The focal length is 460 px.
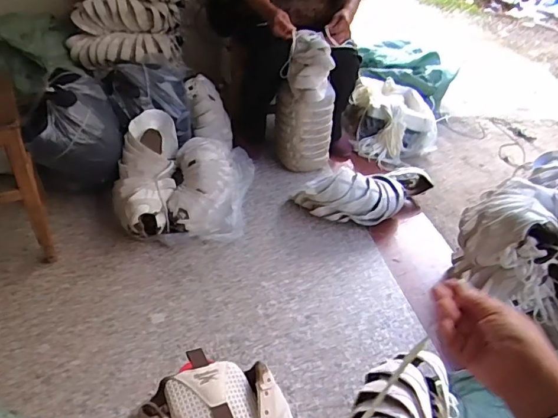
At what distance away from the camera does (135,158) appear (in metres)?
1.339

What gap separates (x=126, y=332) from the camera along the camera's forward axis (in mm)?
1025

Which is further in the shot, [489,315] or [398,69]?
[398,69]

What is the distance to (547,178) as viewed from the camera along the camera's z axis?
4.769 feet

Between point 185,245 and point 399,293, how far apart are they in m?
0.589

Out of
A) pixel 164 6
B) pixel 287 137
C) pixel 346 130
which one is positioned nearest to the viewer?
pixel 287 137

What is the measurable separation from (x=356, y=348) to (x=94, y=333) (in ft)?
1.961

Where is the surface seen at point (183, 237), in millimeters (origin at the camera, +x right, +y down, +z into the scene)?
(-270, 79, 1277)

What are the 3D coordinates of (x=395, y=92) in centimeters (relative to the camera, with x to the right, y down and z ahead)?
(51.7, -51.5, 204.6)

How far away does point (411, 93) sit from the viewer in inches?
79.98

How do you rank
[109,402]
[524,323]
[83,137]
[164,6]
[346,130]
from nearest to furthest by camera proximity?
[524,323] < [109,402] < [83,137] < [164,6] < [346,130]

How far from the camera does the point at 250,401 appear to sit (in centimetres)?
40.3

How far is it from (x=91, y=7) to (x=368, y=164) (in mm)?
1185

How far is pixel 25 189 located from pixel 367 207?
36.45 inches

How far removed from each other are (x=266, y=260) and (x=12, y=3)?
7.091 ft

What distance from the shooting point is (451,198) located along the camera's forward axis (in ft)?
5.482

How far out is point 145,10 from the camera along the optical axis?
5.602ft

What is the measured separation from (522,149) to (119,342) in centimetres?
201.0

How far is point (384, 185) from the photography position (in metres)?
1.418

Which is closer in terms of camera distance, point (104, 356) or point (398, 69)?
point (104, 356)

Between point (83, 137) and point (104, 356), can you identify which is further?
point (83, 137)

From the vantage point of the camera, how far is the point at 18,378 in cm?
91.4

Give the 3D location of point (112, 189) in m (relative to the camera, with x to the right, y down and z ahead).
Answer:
(-0.485, -0.056, 1.307)
